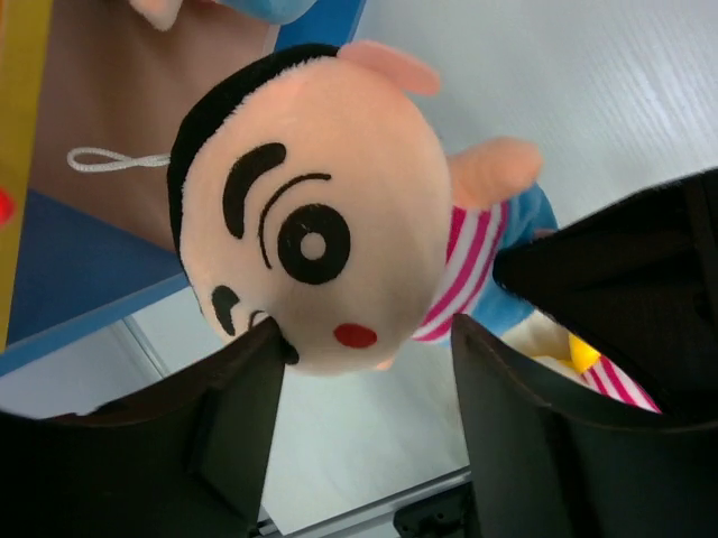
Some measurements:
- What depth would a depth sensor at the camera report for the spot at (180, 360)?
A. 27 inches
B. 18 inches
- B
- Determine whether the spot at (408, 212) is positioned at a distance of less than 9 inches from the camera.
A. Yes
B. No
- A
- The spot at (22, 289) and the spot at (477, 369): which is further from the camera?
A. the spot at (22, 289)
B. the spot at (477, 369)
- A
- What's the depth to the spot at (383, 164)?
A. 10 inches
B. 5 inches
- B
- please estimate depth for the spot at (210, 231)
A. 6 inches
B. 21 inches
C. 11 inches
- A
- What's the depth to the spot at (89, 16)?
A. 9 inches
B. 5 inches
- A
